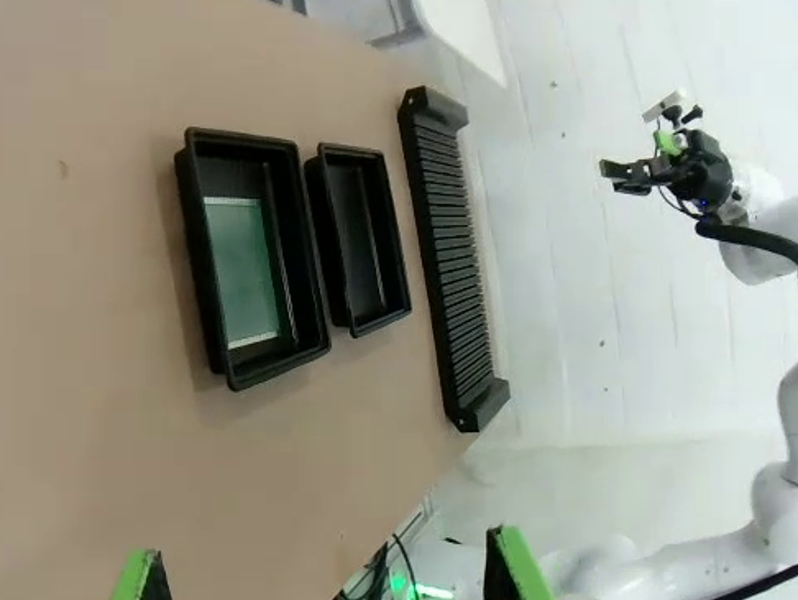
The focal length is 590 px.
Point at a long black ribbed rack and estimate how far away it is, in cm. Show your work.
Pixel: (431, 117)
Edge pixels: (428, 87), (482, 430)
Size in the image = sqrt((482 - 428)**2 + (430 - 87)**2) = 347 px
Real size ~ 47.4 cm
Distance = focal length * real size / size in the image = 590 * 47.4 / 347 = 80.6 cm
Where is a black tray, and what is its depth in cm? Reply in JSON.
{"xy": [371, 276], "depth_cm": 64.3}
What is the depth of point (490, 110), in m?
1.802
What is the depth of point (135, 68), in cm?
37.1
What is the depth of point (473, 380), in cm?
85.7
